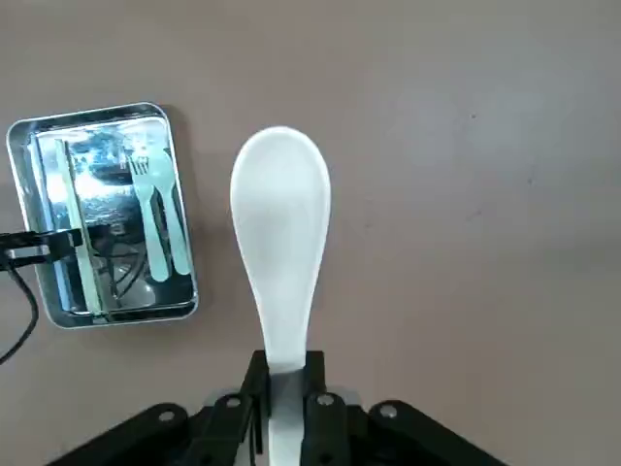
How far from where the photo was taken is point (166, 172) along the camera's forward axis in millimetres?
455

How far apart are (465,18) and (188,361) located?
540 mm

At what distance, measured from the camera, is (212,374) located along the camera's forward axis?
0.503m

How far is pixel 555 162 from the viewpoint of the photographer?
435 mm

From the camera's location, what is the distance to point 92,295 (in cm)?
49.4

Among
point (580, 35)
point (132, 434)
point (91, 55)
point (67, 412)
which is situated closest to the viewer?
point (132, 434)

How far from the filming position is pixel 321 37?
43.2cm

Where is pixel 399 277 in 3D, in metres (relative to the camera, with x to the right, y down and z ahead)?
(0.109, 0.053, 0.467)

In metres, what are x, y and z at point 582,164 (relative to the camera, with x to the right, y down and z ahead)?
(0.315, -0.082, 0.433)

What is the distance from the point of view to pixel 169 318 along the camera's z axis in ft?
1.579

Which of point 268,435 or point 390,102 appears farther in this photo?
point 390,102

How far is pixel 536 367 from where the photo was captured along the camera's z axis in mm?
472

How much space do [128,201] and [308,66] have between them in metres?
0.277

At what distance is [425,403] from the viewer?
48.9 centimetres

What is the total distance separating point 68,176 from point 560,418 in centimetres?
70.1

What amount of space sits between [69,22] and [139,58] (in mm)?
94

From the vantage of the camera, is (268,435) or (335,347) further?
(335,347)

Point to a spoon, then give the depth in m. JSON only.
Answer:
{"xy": [280, 232], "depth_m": 0.144}
